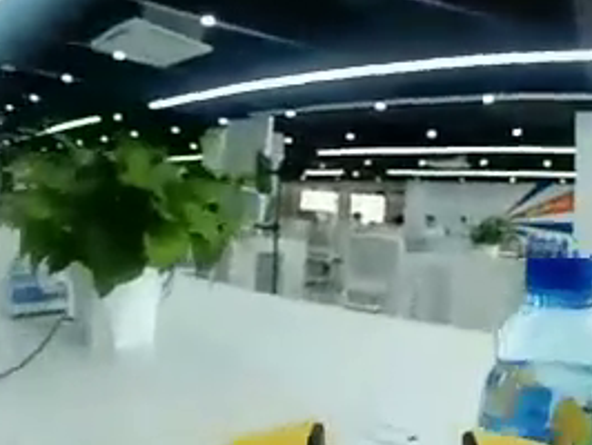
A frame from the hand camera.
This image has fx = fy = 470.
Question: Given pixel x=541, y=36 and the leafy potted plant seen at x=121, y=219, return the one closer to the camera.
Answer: The leafy potted plant seen at x=121, y=219.

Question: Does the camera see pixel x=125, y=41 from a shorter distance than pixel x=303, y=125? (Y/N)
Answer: Y.

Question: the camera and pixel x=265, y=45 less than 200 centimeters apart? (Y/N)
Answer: N.

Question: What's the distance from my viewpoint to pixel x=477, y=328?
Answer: 105 centimeters.

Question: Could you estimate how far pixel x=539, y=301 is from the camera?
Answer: 19 centimeters.

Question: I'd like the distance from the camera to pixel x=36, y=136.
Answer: 521 centimeters.

